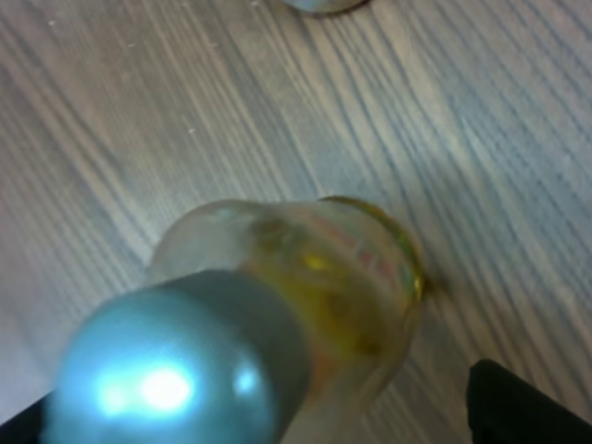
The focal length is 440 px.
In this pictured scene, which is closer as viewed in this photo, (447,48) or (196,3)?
(447,48)

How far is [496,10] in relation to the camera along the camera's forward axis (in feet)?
0.606

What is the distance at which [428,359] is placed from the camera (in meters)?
0.199

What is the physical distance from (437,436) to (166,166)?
0.623 ft

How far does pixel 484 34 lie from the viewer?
18.6cm

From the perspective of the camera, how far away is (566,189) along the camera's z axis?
0.179 meters

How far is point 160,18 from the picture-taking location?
0.237m

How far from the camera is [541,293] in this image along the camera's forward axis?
0.183 m

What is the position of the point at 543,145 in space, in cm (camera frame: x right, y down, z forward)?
(10.5, -3.2, 18.1)

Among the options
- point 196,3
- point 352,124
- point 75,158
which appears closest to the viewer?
point 352,124

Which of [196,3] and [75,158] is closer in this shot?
[196,3]

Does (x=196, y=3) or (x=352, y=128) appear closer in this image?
(x=352, y=128)

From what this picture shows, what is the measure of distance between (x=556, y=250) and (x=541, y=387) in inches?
2.34

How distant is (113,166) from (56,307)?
0.092 m

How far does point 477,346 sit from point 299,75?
5.93 inches

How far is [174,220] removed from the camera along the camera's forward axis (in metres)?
0.237

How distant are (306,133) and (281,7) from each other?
0.064 metres

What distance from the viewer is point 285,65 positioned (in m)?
0.215

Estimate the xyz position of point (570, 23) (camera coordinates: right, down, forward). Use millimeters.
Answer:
(114, -82, 176)

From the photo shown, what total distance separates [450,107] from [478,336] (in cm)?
10.2

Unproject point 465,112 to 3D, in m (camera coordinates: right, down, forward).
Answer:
(0.074, -0.048, 0.190)

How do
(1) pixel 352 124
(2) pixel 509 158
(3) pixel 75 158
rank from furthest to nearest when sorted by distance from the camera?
1. (3) pixel 75 158
2. (1) pixel 352 124
3. (2) pixel 509 158

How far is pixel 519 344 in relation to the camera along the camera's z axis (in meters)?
0.186
